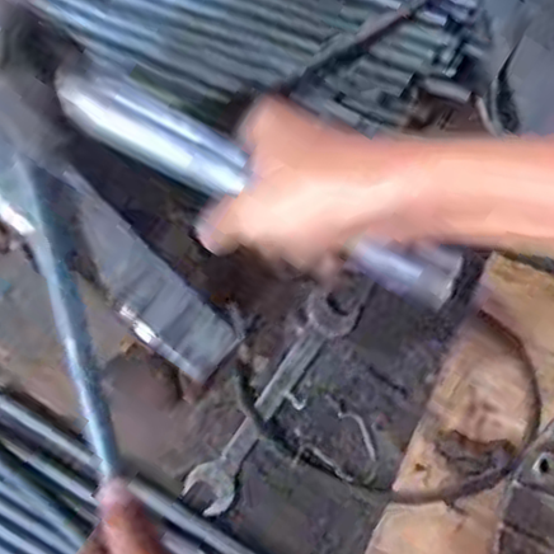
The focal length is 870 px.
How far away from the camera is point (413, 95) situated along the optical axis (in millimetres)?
849

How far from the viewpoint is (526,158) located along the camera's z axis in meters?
0.362

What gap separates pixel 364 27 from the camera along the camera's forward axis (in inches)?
33.36

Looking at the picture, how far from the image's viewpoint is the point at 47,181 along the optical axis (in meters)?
0.499

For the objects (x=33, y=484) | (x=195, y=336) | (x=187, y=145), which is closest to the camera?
(x=187, y=145)

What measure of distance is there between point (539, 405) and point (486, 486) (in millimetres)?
89

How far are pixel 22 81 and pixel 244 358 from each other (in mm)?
454

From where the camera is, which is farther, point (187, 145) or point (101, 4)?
point (101, 4)

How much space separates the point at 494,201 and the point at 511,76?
1.747ft

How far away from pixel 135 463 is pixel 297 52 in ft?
1.362

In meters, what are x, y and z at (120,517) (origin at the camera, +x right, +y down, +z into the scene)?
(-0.081, 0.125, 0.452)

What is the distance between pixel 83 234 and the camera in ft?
1.645

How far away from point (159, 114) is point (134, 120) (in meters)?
0.012

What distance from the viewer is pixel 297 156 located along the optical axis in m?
0.394

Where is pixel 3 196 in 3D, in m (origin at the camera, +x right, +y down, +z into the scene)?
(-0.156, -0.046, 0.504)

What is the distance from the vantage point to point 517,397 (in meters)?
0.799

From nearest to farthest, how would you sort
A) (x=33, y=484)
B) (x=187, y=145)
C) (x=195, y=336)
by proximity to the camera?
(x=187, y=145) → (x=195, y=336) → (x=33, y=484)

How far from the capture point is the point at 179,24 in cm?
85.3

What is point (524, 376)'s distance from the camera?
80.7 centimetres

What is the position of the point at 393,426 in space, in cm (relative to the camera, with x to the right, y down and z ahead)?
(10.9, 14.0, 81.4)

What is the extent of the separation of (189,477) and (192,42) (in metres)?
0.409

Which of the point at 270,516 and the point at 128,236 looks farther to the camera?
the point at 270,516

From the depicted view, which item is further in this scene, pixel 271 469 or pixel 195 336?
pixel 271 469
